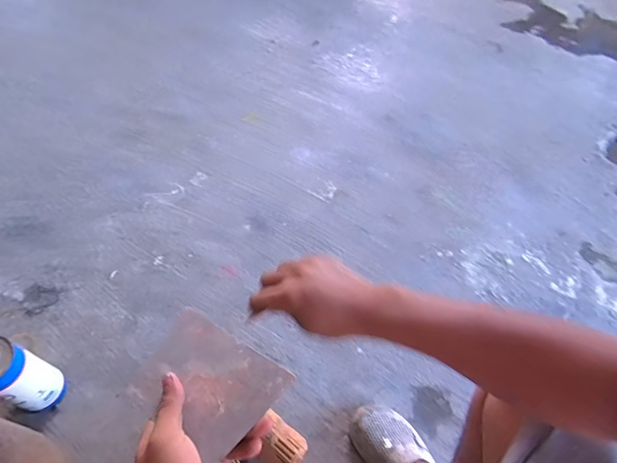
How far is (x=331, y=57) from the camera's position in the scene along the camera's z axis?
170.9 cm

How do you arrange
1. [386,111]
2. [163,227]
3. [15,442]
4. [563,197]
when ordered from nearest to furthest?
[15,442]
[163,227]
[563,197]
[386,111]

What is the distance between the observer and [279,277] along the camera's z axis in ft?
1.297

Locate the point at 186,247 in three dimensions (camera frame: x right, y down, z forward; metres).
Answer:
(-0.329, 0.043, 0.986)

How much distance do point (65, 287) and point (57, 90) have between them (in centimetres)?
90.6

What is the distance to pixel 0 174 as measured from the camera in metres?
1.092

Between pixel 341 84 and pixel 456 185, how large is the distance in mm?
659

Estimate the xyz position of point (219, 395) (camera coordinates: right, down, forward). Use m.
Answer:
(-0.080, 0.147, 0.327)

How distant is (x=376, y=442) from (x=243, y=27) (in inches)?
71.76

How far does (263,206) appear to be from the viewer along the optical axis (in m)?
1.108

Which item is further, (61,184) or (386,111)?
(386,111)

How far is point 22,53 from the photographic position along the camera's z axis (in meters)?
1.510

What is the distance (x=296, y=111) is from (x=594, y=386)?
1.296 metres

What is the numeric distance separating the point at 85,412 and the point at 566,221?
1.422 metres

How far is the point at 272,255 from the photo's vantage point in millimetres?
1006

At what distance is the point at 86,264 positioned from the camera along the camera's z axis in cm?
92.3

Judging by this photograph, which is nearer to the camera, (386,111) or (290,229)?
(290,229)

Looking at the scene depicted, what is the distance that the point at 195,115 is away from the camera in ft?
4.471

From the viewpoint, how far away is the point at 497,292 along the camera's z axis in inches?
40.15

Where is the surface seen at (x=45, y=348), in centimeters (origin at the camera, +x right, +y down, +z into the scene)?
(-58.1, 25.9, 79.7)

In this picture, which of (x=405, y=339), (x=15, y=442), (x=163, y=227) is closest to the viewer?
(x=405, y=339)

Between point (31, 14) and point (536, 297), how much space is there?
2.332 metres

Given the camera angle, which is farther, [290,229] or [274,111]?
[274,111]
